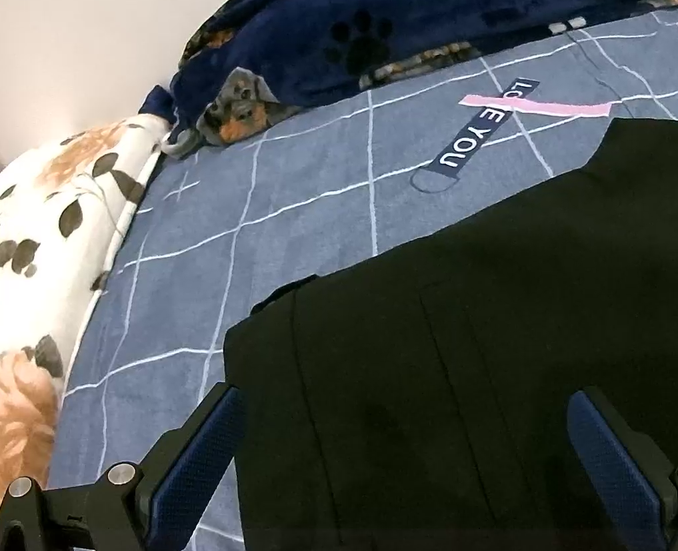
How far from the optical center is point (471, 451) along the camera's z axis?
0.145 m

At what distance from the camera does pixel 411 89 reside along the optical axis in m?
0.378

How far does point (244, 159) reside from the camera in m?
0.428

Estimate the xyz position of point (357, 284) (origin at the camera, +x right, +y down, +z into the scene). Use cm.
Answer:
(0.9, 0.5, 20.6)

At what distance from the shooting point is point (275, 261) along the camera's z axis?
30.0 cm

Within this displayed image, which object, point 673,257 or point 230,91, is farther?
point 230,91

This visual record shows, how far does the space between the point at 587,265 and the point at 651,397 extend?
0.221 ft

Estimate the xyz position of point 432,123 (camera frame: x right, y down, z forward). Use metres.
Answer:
(0.077, -0.130, 0.326)

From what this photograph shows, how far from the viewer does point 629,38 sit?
0.290 metres

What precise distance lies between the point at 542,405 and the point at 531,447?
0.69 inches

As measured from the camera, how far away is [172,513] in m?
0.069

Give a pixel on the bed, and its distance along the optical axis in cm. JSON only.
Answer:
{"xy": [297, 193], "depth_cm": 34.2}

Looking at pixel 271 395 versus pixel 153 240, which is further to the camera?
pixel 153 240

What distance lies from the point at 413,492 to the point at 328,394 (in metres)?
0.058

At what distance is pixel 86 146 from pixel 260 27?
0.322 m

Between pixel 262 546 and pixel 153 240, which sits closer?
pixel 262 546

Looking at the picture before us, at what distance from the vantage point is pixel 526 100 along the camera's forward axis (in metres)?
0.294

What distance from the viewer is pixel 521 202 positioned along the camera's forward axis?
20.6cm
